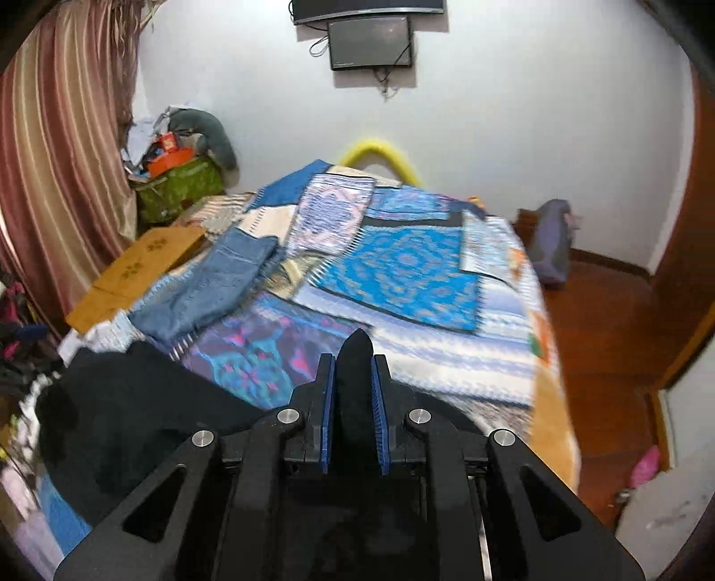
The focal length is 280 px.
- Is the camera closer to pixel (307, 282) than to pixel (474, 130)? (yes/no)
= yes
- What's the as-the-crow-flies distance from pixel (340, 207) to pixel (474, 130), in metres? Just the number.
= 0.990
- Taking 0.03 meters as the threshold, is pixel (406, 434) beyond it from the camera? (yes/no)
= yes
